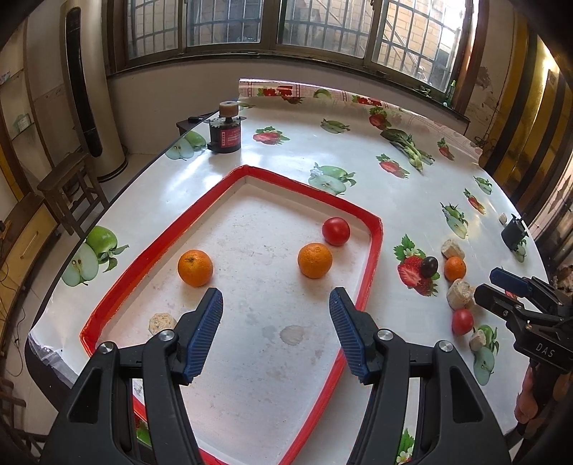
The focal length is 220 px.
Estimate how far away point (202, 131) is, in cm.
39.0
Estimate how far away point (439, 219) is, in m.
0.316
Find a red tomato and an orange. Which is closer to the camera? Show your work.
Red tomato: at (335, 228), depth ≈ 23.8 cm
Orange: at (315, 257), depth ≈ 20.7 cm
Comparison: 20.7 < 23.8
Answer: orange
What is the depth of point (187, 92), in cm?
124.0
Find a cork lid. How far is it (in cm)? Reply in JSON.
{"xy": [227, 108], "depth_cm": 32.0}
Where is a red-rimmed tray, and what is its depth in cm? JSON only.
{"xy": [183, 231], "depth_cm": 23.5}
